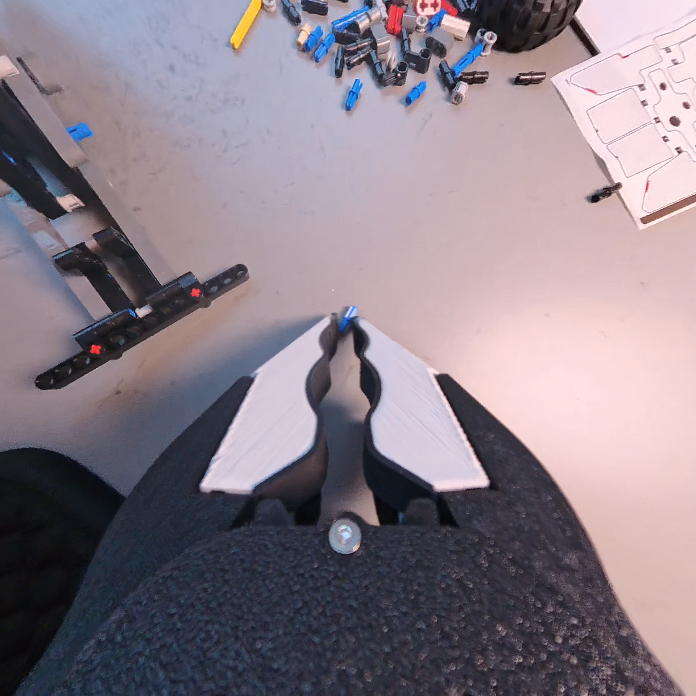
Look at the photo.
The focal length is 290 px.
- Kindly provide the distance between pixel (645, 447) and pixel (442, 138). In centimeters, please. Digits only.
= 20.3
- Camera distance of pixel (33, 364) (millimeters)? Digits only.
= 150
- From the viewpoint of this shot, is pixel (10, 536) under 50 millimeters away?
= Nope
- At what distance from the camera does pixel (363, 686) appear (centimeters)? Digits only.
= 3.7
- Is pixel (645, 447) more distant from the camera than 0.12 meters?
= Yep
